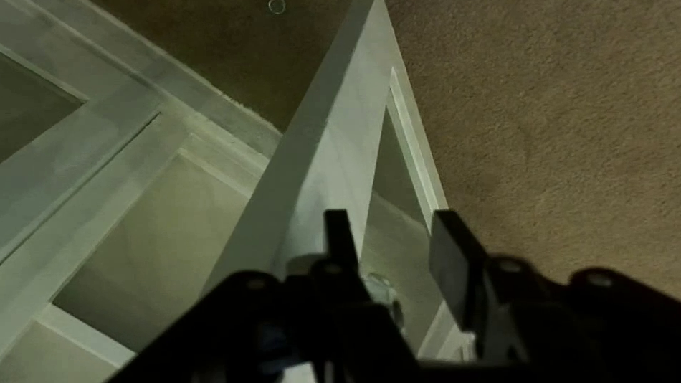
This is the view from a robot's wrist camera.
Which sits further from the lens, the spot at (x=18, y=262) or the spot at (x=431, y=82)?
the spot at (x=431, y=82)
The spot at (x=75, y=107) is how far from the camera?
57.8 cm
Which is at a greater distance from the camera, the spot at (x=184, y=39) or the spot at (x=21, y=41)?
the spot at (x=184, y=39)
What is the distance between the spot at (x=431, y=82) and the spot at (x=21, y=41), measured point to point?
48.5 cm
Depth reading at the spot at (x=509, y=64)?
65.0 cm
